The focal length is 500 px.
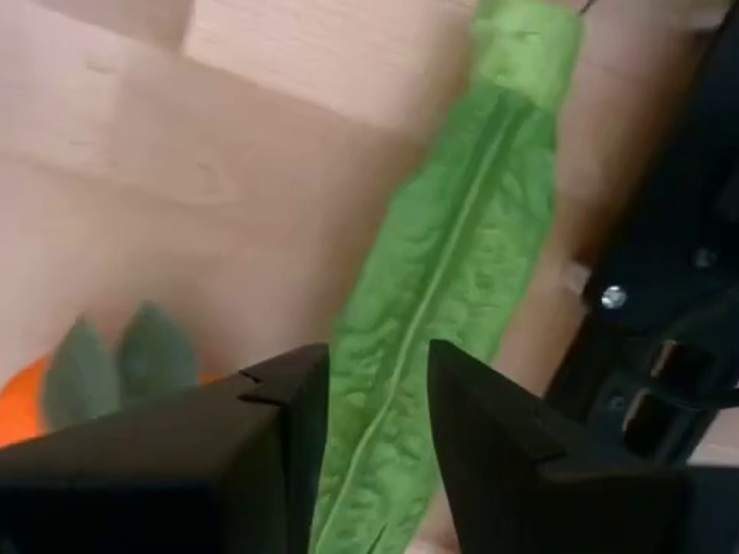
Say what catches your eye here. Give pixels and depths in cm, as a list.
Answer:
- green beans (454,293): 16.1 cm

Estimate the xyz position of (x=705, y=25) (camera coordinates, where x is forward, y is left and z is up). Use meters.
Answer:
(0.198, -0.127, 0.096)

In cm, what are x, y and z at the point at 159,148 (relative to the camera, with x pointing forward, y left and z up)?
(16.6, 7.2, 4.4)

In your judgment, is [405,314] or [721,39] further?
[721,39]

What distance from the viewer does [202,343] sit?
7.65 inches

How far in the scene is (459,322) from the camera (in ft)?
0.54

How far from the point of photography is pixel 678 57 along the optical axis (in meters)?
0.20

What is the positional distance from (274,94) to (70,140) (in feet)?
0.23

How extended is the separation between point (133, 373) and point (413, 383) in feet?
0.31

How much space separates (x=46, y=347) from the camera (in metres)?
0.18

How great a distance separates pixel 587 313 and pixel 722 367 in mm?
63

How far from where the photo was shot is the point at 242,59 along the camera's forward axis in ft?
0.53

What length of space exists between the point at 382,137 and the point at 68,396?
0.442 ft

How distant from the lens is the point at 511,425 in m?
0.07

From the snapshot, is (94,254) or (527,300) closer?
(94,254)

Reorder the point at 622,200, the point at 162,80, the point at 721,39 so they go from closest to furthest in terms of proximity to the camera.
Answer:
the point at 162,80 < the point at 721,39 < the point at 622,200

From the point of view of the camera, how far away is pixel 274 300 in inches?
7.69

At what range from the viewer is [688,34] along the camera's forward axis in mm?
197
